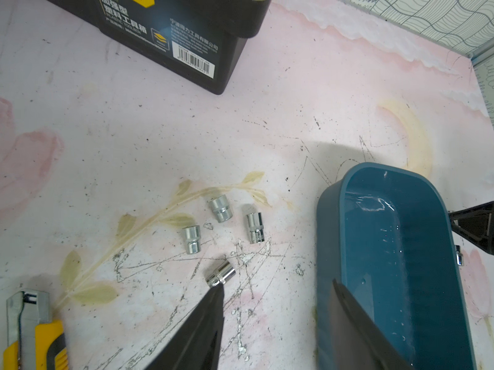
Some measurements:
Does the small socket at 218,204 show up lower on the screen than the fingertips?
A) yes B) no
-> B
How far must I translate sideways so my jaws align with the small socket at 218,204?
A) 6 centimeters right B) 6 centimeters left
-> B
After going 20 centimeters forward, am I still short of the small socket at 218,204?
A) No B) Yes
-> A
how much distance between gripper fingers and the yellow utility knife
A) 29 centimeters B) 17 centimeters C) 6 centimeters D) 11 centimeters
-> B
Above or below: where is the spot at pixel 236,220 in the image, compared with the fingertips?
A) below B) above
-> B
